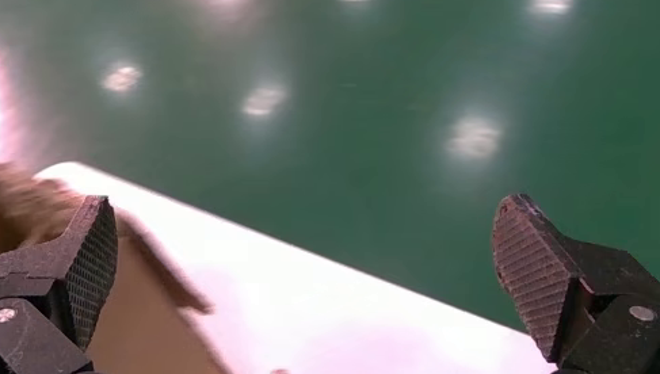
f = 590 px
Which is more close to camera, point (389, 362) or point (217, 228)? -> Point (389, 362).
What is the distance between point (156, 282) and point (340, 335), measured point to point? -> 246 mm.
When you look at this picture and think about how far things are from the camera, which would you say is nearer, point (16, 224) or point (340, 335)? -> Point (16, 224).
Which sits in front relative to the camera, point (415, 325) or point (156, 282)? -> Point (156, 282).
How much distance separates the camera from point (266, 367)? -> 549 mm.
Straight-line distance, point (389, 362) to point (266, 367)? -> 113 mm.
